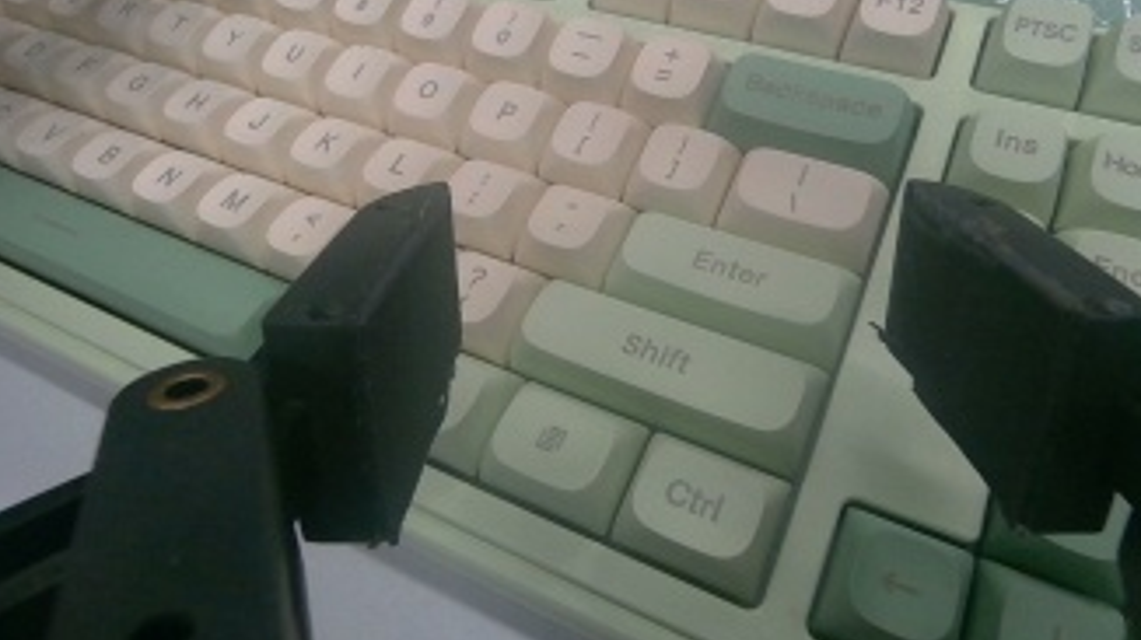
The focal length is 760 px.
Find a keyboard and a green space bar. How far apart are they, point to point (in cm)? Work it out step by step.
Keyboard: at (677, 99), depth ≈ 14.7 cm
Green space bar: at (197, 299), depth ≈ 14.2 cm
Difference in the image plane ≈ 9.8 cm
Depth difference = 14.7 − 14.2 = 0.5 cm
Total distance = √(difference in the image plane² + depth difference²) = √(9.8² + 0.5²) = 9.8 cm
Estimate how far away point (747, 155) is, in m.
0.139
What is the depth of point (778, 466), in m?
0.114
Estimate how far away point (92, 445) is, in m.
0.157
